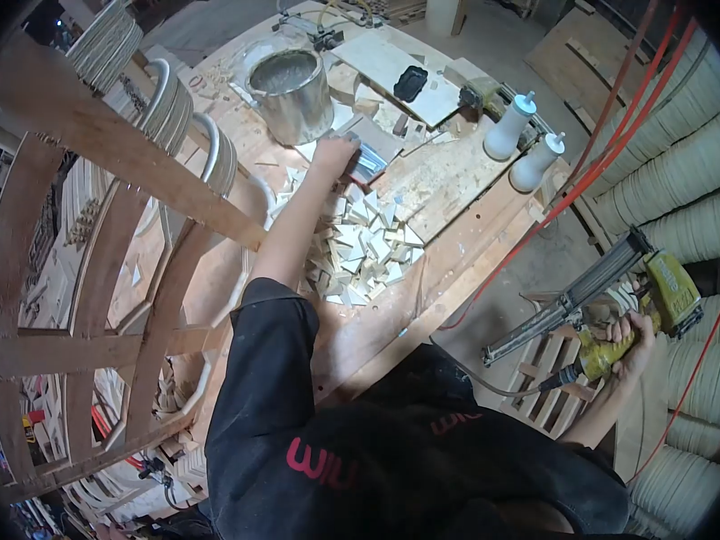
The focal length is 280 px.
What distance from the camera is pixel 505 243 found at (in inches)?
22.07

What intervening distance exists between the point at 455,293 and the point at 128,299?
883 millimetres

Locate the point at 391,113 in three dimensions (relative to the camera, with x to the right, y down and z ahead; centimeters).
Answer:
(8.0, -38.4, 60.2)

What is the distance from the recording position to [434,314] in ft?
1.802

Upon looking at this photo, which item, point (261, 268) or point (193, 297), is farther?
point (193, 297)

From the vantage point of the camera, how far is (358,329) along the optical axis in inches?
20.08

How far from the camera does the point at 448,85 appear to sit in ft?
1.877

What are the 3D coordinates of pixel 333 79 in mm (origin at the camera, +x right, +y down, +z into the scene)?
(-65, -483, 579)

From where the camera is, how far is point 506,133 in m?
0.441

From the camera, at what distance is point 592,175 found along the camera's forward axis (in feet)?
1.155

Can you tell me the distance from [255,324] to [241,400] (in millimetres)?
77

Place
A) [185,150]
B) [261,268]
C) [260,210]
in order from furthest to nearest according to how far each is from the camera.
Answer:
[185,150], [260,210], [261,268]

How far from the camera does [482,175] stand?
518mm

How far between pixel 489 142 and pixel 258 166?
0.524m

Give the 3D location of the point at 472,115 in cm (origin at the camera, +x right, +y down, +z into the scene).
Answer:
(29.9, -40.5, 60.5)

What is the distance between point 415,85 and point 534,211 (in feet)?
1.366

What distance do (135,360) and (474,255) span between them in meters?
0.622

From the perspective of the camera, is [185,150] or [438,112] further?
[185,150]

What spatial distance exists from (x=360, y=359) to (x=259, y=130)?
2.005ft

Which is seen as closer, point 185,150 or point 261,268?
point 261,268

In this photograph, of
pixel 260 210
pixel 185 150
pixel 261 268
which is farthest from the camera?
pixel 185 150

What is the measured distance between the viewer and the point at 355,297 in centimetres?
53.8

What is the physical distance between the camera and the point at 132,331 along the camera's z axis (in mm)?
270
